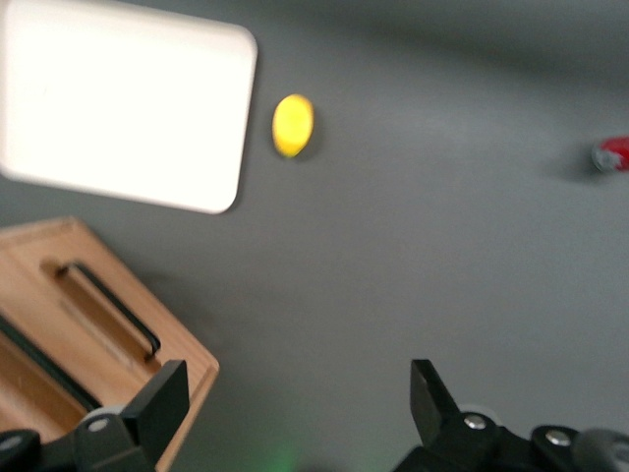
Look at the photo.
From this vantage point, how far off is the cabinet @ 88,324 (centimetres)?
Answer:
Maybe 48.6 cm.
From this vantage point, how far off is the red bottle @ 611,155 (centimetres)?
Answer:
Maybe 54.5 cm.
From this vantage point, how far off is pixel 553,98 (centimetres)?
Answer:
Maybe 56.6 cm.
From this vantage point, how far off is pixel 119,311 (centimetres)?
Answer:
Maybe 51.9 cm.
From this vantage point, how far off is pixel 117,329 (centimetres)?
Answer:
Maybe 52.0 cm.
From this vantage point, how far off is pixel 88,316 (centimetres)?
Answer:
Maybe 49.5 cm.
